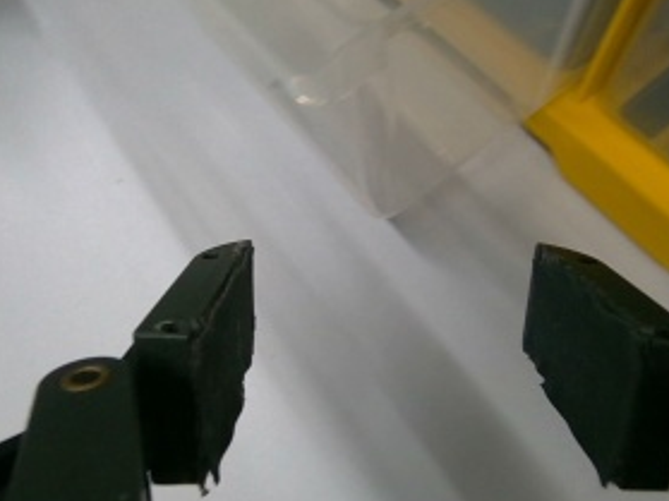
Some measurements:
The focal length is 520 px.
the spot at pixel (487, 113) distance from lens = 153 mm
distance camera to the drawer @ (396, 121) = 123 mm
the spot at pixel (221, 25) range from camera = 235 mm
